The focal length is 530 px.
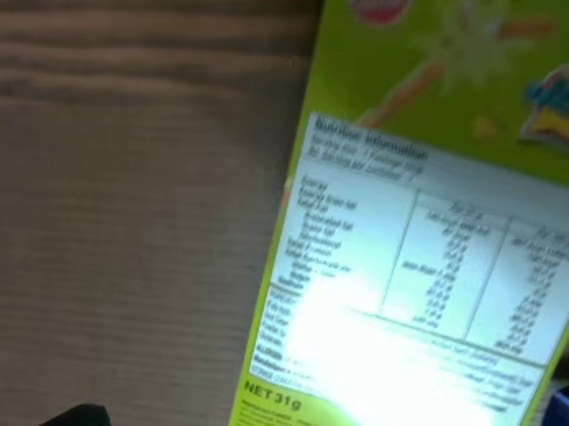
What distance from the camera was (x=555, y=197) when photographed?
11.4 centimetres

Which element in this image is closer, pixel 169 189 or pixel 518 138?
pixel 518 138

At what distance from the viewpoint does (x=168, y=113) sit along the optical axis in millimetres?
164

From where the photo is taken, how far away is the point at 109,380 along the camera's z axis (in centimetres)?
19.6

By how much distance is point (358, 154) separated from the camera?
122 mm

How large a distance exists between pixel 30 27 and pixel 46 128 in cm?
2.9

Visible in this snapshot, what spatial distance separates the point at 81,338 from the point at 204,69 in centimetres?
10.4

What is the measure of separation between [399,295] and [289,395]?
4.3 centimetres

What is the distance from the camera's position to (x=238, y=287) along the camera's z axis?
0.17m

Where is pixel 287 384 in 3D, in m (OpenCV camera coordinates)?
(0.001, 0.046, 0.143)

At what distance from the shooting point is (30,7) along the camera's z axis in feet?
0.56

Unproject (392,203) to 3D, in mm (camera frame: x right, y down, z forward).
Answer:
(25, -2, 122)

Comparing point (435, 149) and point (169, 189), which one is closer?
point (435, 149)

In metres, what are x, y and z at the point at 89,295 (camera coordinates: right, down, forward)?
(-0.065, 0.028, 0.188)

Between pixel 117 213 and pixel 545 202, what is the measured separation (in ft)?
0.42

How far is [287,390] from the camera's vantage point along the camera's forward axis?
14.3cm

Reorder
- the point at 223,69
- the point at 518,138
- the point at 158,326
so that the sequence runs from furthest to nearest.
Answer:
the point at 158,326 → the point at 223,69 → the point at 518,138

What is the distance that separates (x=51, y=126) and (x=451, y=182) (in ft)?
0.41

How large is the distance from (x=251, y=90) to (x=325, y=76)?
0.129 ft

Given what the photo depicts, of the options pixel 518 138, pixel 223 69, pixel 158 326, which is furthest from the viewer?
pixel 158 326

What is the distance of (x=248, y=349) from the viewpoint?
0.480 ft

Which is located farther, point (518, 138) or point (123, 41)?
point (123, 41)

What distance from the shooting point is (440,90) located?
0.375 feet
